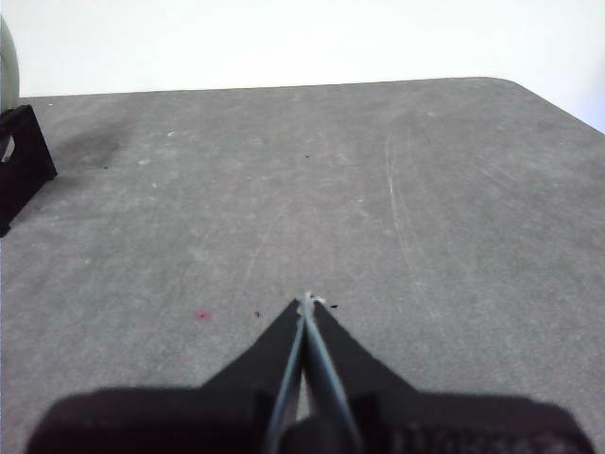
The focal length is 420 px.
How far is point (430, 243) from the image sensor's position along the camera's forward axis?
0.352 m

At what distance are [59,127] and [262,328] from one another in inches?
18.64

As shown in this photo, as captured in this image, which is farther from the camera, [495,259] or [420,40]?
[420,40]

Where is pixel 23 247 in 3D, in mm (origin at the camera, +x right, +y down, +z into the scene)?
(-237, 18, 353)

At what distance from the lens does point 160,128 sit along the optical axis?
574 millimetres

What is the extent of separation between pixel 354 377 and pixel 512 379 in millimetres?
202

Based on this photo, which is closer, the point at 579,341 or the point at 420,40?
the point at 579,341

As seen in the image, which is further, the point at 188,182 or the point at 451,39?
the point at 451,39

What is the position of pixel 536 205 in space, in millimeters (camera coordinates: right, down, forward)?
(210, -18, 397)

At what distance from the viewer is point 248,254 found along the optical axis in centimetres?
34.2

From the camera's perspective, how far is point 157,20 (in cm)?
65.0

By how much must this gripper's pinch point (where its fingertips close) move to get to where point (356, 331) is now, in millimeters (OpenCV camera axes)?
(30, 42, 141)

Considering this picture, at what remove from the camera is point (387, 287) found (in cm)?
31.0

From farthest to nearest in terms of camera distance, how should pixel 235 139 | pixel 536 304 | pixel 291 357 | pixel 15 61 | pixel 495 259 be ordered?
pixel 235 139 → pixel 15 61 → pixel 495 259 → pixel 536 304 → pixel 291 357

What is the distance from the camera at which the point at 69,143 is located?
53.4 cm

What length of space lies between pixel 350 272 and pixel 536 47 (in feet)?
2.003

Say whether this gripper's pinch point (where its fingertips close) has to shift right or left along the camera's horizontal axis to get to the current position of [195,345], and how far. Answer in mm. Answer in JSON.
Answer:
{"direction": "left", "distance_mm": 72}

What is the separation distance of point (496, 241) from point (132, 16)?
0.609m

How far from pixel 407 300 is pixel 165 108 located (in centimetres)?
50.1

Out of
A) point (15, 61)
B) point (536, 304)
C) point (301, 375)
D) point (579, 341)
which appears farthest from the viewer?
point (15, 61)

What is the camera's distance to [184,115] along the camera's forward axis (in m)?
0.612

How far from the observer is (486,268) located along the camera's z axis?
32.5 cm

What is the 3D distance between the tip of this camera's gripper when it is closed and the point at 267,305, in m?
0.167

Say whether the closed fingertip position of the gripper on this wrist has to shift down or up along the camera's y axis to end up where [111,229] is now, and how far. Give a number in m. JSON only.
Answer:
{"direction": "up", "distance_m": 0.023}

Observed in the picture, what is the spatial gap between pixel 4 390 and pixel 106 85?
58.1cm

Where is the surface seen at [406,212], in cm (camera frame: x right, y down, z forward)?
(8.9, -1.2, 39.3)

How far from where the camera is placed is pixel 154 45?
670 millimetres
